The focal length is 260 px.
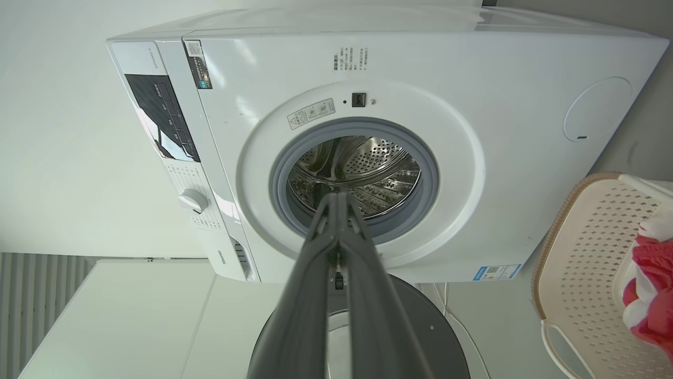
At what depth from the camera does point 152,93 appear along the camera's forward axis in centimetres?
40.3

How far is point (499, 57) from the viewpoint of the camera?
356 millimetres

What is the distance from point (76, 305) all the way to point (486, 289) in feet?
5.882

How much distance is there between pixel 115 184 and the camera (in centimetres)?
111.2

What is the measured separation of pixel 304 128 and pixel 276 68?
10.7 cm

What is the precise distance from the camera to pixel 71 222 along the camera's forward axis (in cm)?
125.1

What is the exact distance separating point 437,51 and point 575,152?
336mm

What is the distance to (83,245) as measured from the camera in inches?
53.32

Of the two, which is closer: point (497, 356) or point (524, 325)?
point (524, 325)

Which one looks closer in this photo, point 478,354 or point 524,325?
point 524,325

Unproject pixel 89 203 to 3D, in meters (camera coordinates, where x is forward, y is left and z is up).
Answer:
(1.175, 1.128, -0.079)

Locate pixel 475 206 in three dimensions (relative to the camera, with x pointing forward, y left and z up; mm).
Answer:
(533, -293, -39)

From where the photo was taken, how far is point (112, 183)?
1.111 meters

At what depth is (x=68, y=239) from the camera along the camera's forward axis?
4.340 ft

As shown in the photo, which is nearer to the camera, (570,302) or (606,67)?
(606,67)

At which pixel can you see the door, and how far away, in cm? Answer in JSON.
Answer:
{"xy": [420, 326], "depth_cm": 56.8}

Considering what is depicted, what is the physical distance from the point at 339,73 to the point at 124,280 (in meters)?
1.565

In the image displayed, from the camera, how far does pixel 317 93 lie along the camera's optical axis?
0.403 m
